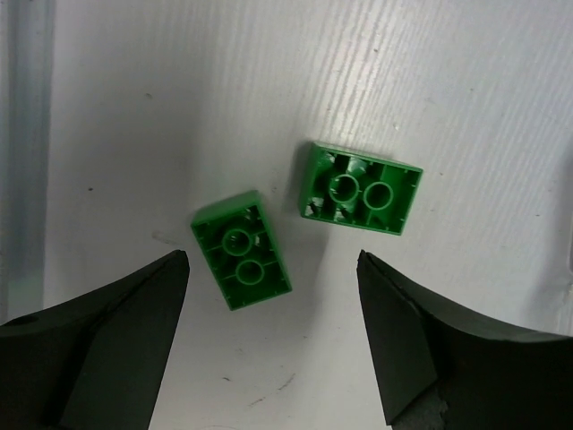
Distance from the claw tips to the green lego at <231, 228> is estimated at 2 centimeters.
